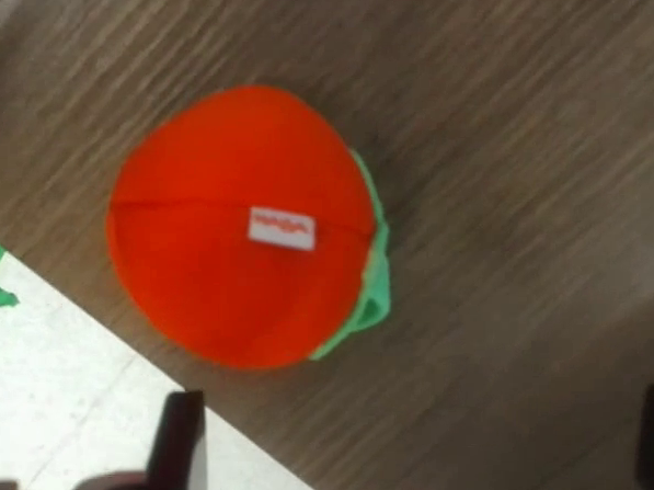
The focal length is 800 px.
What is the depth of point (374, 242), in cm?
15.3
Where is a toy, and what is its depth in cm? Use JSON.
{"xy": [242, 232], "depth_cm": 13.5}
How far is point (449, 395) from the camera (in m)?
0.203
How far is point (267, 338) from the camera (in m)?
0.148
